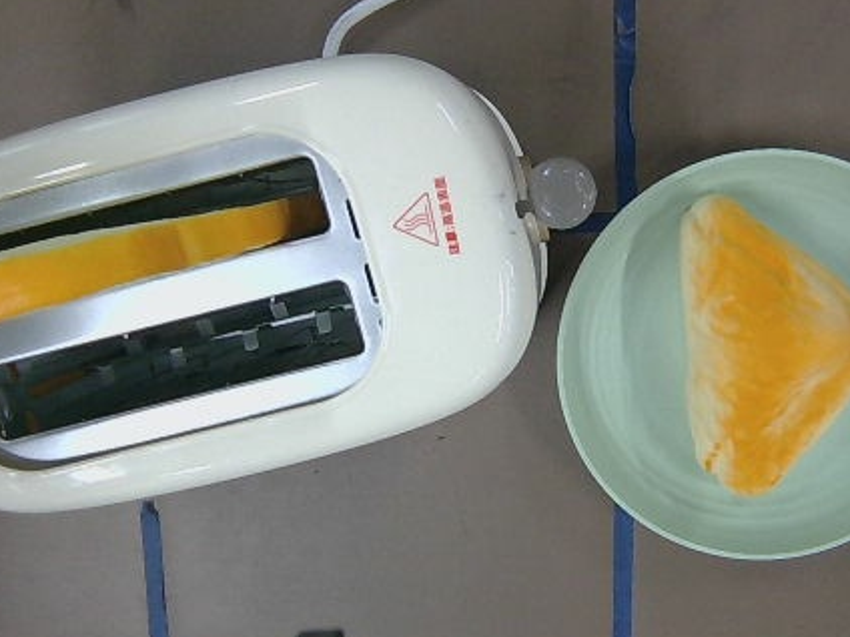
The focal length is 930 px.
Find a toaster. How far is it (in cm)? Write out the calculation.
Location: (432, 375)
Opposite edges: (190, 86), (285, 465)
Apparent size = √((285 - 190)² + (465 - 86)²) = 391 px
True size ≈ 12.7 cm
Distance from the camera = focal length · true size / apparent size = 930 · 12.7 / 391 = 30.2 cm
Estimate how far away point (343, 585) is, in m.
0.483
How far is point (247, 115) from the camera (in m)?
0.293
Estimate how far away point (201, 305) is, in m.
0.305
